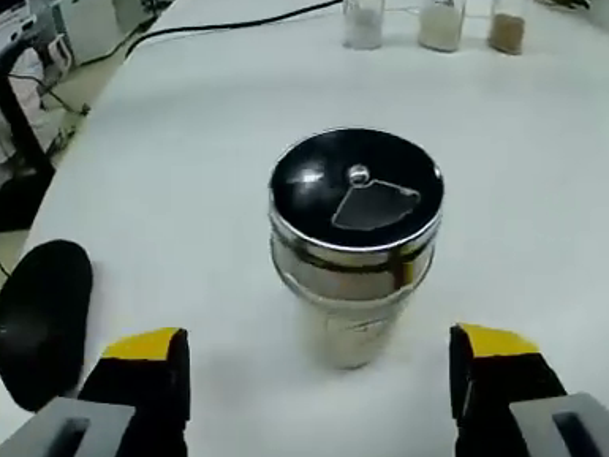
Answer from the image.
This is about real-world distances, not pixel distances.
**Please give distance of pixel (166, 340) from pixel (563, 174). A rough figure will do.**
238 mm

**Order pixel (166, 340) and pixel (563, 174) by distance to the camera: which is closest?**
pixel (166, 340)

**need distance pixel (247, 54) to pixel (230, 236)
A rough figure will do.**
252 mm

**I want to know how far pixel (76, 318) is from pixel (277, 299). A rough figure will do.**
107 mm

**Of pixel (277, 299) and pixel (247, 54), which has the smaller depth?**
pixel (277, 299)

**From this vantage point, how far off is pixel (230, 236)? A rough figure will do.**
175 mm

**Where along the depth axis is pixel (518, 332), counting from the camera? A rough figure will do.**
121 mm

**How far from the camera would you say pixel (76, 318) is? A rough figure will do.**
138 mm

